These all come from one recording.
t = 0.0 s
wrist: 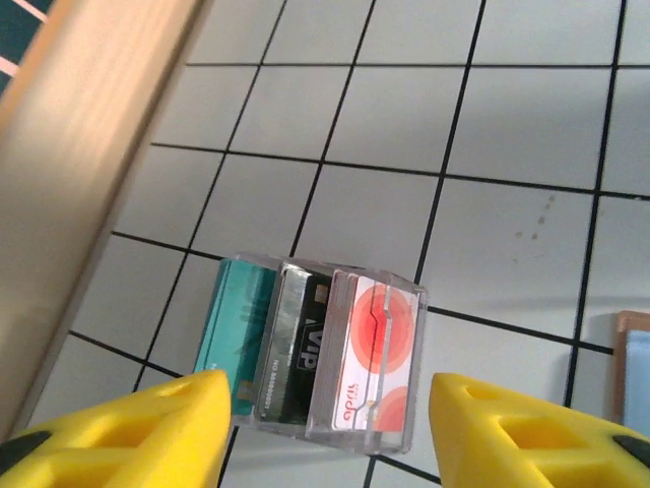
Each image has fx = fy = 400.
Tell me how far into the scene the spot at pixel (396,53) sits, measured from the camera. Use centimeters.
approx. 35.0 centimeters
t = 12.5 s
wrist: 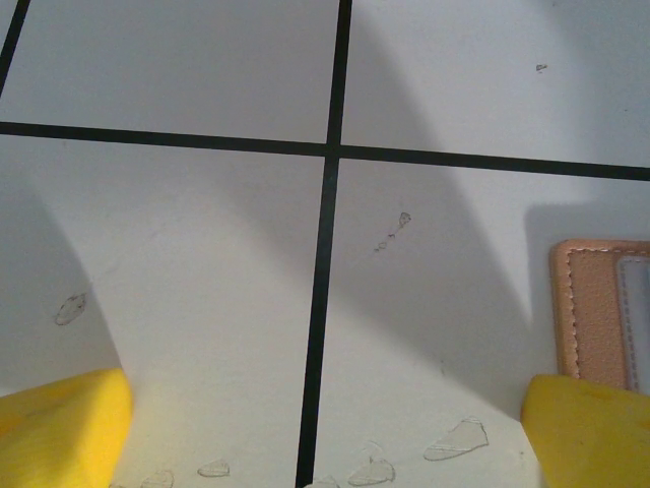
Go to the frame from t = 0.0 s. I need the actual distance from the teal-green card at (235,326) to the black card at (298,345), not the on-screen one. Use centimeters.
approx. 4.0 centimeters
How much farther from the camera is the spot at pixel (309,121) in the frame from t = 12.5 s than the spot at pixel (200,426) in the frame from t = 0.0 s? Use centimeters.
3.8 centimeters
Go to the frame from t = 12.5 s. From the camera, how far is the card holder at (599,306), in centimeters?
approx. 9.6 centimeters
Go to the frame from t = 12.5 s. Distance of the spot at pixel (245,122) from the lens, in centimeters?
approx. 11.2 centimeters
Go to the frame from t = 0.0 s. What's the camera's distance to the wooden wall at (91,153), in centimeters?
approx. 40.2 centimeters
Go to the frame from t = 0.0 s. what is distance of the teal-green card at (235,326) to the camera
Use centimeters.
approx. 24.4 centimeters
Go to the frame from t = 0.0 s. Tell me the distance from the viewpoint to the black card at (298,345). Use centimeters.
approx. 24.2 centimeters
